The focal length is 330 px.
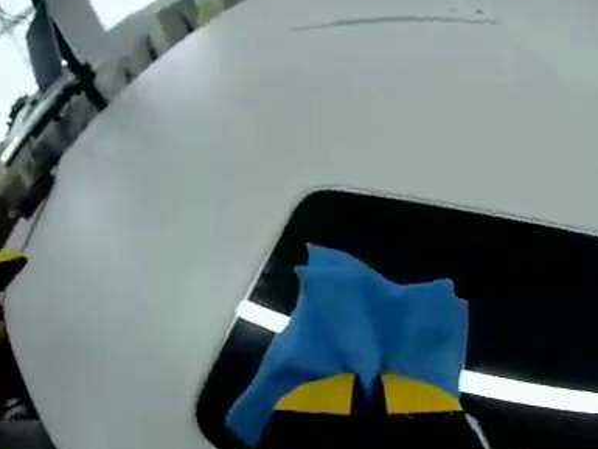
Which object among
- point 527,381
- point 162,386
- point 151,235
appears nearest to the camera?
point 527,381

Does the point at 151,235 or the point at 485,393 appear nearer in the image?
the point at 485,393

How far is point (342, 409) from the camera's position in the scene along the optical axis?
3.27 inches

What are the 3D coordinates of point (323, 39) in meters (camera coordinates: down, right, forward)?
(-0.241, 0.024, 0.379)

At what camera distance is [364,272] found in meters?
0.127

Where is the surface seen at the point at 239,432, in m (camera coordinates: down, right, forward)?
(0.091, -0.030, 0.123)

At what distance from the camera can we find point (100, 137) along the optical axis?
499 mm

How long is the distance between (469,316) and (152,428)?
18.3 cm

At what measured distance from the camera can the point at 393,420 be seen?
0.074m

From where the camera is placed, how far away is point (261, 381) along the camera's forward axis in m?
0.126

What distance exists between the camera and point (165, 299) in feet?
0.673

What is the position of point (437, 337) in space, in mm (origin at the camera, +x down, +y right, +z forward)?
(40, 47, 102)

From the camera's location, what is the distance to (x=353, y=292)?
0.122m

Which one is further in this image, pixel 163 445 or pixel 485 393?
pixel 163 445

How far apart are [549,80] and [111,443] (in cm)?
43.3

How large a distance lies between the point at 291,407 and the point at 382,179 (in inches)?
5.79

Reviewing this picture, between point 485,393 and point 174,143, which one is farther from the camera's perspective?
point 174,143

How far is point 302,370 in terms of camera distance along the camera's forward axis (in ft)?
0.386

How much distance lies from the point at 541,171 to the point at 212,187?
0.237m

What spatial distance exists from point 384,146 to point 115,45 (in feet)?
16.455

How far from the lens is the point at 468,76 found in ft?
0.764

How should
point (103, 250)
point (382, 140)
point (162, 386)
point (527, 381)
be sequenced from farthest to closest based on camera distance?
point (103, 250)
point (382, 140)
point (162, 386)
point (527, 381)

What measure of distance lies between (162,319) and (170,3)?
4599 mm
